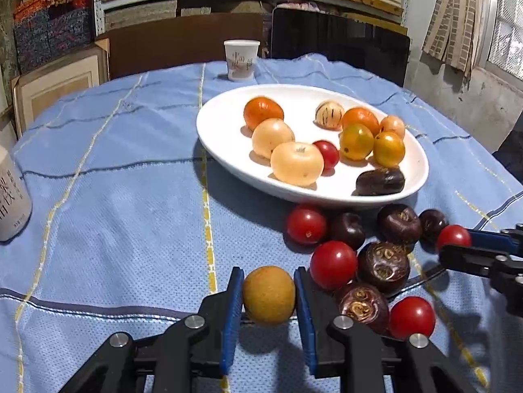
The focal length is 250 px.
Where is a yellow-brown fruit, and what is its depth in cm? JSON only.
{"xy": [269, 294], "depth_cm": 10.5}
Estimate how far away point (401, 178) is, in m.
0.180
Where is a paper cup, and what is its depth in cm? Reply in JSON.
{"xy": [241, 59], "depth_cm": 42.0}
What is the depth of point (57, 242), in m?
0.157
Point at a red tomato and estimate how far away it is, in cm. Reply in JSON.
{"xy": [452, 236], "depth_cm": 14.6}
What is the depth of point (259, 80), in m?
0.466
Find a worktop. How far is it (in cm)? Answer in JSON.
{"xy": [117, 173], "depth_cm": 22.6}
